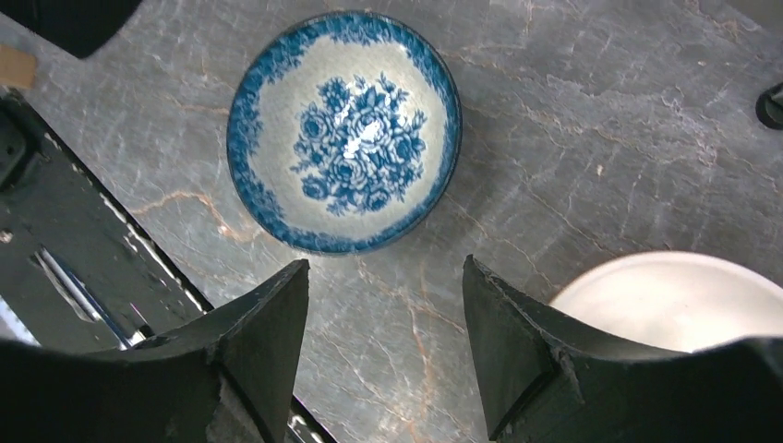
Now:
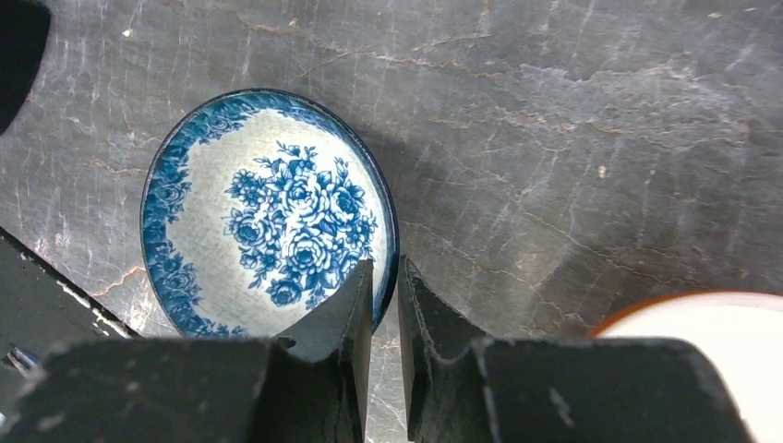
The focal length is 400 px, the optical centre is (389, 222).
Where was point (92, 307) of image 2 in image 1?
[128, 223]
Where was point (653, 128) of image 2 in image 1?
[644, 142]
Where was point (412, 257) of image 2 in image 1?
[430, 218]
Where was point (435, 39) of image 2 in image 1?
[482, 43]
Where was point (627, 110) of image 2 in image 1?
[625, 124]
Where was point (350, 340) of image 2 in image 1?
on the gripper
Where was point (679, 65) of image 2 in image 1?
[670, 96]
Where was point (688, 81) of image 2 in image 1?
[676, 110]
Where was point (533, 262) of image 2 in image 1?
[532, 236]
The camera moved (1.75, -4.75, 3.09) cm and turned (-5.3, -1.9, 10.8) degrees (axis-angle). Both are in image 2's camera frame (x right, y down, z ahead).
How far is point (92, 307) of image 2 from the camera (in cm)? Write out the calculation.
In image 1: (128, 223)
Lens distortion: small
With the camera's turn undone = (128, 223) rotated by (5.3, 1.9, -10.8) degrees = (148, 233)
Shift in y = 233 - 307 = -74 px
Pixels from centre = 233 - 222 = 11 px
Depth = (focal length · move down - pixels from centre · move ahead) / shift = (400 · (-4.75) - 11 · 3.09) / (-74) = (-1900 - 33.99) / (-74) = -1933.99 / (-74) = 26.1 cm
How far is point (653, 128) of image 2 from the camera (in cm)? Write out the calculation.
In image 1: (644, 142)
Lens distortion: small
With the camera's turn undone = (644, 142) rotated by (5.3, 1.9, -10.8) degrees = (647, 50)
Shift in y = 50 - 128 = -78 px
Pixels from centre = 50 - 222 = -172 px
Depth = (focal length · move down - pixels from centre · move ahead) / shift = (400 · (-4.75) - (-172) · 3.09) / (-78) = (-1900 - (-531.48)) / (-78) = -1368.52 / (-78) = 17.5 cm
